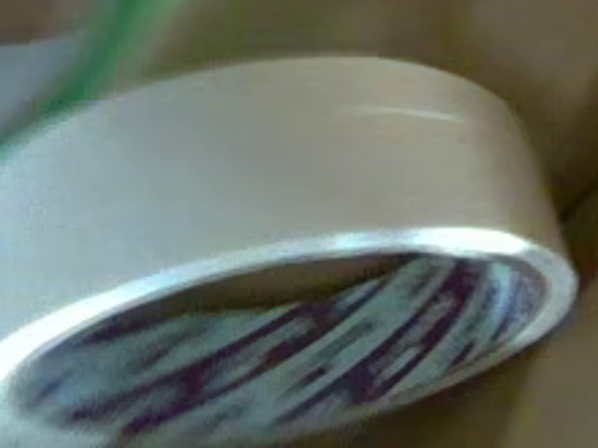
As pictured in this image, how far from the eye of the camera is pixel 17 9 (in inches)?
6.43

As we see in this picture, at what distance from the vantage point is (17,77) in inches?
6.68

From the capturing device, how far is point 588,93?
16.1cm

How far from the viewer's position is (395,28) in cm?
15.9

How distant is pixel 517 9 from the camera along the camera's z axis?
0.155 m

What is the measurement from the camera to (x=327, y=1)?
0.158 meters
